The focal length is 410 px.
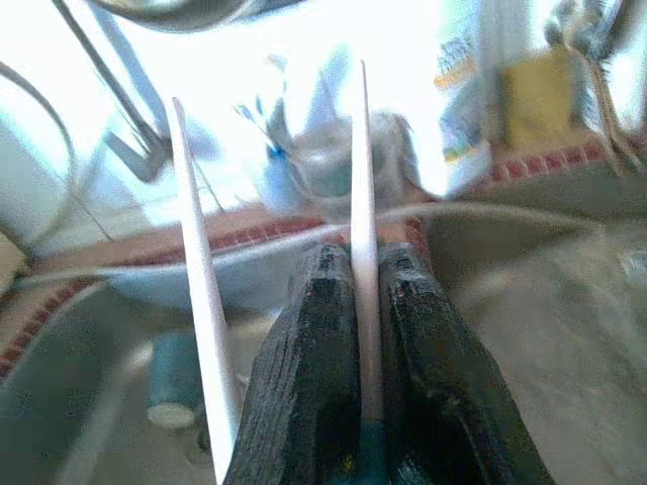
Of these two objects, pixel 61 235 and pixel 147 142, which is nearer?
pixel 147 142

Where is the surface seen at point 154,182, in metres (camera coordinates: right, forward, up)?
(-0.195, 0.461, 0.063)

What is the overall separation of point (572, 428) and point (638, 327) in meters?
0.12

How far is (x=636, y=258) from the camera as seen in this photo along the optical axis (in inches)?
16.86

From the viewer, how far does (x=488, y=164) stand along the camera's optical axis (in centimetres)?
42.7

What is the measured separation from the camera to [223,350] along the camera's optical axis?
0.08 meters

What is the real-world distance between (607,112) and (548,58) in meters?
0.08

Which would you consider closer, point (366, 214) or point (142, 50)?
point (366, 214)

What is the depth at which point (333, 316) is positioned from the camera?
67 mm

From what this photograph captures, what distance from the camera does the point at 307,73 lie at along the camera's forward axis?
450 millimetres

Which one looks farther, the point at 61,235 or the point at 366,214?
the point at 61,235

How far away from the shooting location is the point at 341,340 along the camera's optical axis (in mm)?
63

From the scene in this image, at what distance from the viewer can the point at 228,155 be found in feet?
1.68

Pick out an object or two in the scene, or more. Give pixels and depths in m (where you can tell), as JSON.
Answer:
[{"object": "thin white stick", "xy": [363, 152]}, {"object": "teal cup", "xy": [172, 379], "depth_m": 0.483}]

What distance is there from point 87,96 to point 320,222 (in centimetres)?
30.9

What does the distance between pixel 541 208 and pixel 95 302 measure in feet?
1.84

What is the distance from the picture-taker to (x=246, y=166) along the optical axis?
1.700 feet

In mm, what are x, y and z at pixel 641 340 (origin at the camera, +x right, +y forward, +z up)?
(301, 386, -98)
